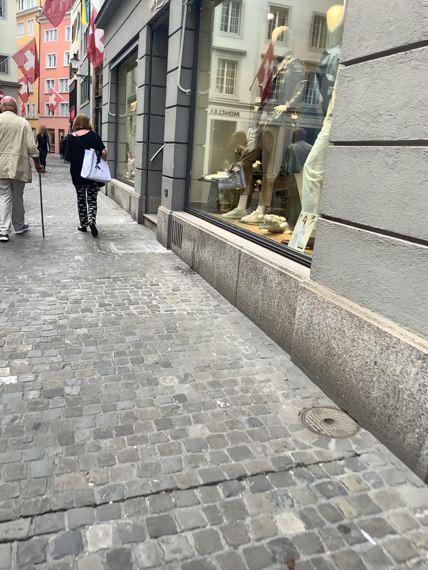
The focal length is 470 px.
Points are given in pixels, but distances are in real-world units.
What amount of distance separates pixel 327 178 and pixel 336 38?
5.46 ft

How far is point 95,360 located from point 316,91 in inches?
112

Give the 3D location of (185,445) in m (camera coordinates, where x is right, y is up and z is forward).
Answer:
(-0.13, -0.74, 2.11)

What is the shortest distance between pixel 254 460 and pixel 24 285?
9.33 ft

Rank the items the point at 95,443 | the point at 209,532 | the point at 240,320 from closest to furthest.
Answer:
the point at 209,532 → the point at 95,443 → the point at 240,320

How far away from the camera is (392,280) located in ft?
7.21

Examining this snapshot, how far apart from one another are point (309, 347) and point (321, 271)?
18.2 inches

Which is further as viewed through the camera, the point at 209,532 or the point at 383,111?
the point at 383,111

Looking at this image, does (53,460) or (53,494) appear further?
(53,460)

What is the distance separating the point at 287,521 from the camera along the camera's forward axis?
1710 mm

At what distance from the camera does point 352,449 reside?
215cm

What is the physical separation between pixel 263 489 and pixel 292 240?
2.16m

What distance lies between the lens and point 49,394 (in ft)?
8.03

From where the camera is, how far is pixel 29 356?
2.85 meters

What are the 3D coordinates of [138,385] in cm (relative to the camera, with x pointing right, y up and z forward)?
(-41, -59, 260)

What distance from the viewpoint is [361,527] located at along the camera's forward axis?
170 cm

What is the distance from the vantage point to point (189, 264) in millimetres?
4949

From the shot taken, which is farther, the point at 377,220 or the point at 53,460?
the point at 377,220

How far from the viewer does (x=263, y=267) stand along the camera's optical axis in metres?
3.45

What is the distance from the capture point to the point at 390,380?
2.13m

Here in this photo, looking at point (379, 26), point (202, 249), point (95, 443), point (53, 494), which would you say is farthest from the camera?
point (202, 249)

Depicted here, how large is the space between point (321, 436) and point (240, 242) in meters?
2.00

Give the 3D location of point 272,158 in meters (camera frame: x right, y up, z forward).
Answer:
(0.62, 1.27, 4.98)
